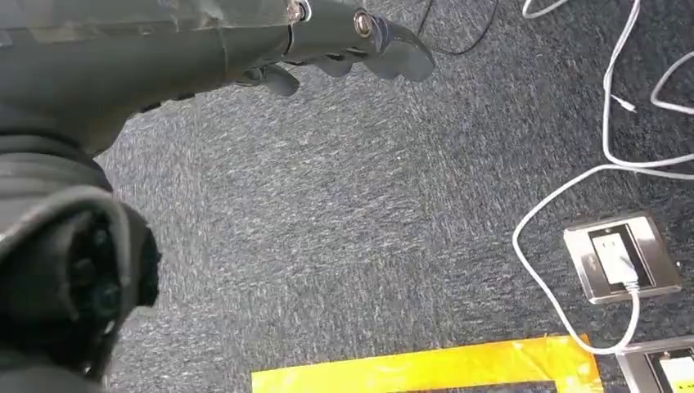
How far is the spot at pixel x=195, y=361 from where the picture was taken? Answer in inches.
29.0 inches

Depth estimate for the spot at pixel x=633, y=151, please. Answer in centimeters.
50.8 centimeters

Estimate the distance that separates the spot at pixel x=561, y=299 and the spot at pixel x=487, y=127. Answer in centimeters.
29.0 centimeters

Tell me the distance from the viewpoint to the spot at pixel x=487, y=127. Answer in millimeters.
591 millimeters

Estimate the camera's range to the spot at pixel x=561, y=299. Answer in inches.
19.8 inches

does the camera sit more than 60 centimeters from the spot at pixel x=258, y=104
yes

